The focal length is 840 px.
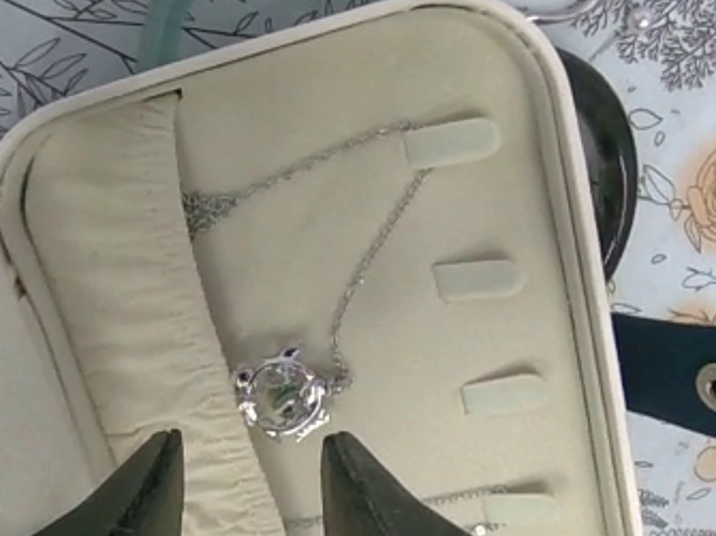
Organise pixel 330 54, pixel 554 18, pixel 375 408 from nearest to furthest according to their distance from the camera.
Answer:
pixel 330 54
pixel 375 408
pixel 554 18

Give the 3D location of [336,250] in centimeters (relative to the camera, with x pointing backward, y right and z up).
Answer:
(-16.7, -0.5, 0.3)

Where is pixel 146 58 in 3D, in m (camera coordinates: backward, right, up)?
(-0.166, -0.042, 0.041)

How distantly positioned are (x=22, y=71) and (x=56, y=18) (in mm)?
13

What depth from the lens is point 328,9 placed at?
0.19m

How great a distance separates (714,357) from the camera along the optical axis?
154 millimetres

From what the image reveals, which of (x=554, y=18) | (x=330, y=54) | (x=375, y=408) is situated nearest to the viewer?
(x=330, y=54)

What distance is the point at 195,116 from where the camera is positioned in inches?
6.18

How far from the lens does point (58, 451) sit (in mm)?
156

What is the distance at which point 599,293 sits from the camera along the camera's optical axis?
15.7 cm

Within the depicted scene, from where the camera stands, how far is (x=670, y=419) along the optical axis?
16.5 centimetres

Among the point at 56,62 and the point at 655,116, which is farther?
the point at 655,116

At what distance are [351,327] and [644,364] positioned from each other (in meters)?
0.06

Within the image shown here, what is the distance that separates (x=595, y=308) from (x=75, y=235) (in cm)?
10.0

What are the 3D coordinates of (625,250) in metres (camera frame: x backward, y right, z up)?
(-0.217, 0.065, 0.004)

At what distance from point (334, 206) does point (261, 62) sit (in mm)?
30

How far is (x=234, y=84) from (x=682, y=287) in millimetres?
131

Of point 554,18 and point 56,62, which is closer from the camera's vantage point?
point 56,62

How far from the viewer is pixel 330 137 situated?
0.16 m

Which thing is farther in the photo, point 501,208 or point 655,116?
point 655,116

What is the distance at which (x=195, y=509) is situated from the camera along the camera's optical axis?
0.17m

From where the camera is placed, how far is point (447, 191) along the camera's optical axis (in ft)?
0.54

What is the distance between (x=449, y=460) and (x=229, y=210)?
0.07 meters
